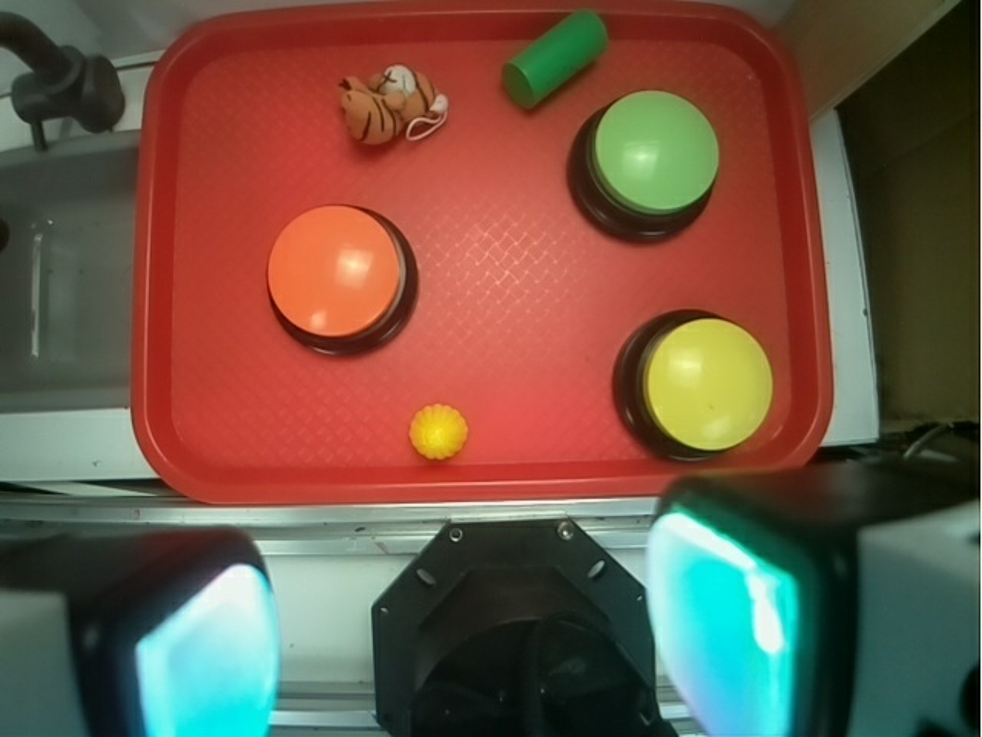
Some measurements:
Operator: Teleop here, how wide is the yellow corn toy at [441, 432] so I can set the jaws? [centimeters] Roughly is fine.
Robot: Something like 3 centimeters.
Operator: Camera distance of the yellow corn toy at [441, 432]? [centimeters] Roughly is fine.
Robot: 28 centimeters from the camera.
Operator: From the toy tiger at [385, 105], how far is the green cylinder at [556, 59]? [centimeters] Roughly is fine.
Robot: My estimate is 10 centimeters.
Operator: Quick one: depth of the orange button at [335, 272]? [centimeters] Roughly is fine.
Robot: Roughly 27 centimeters.
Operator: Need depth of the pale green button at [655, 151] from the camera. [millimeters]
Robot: The depth is 274 millimeters.
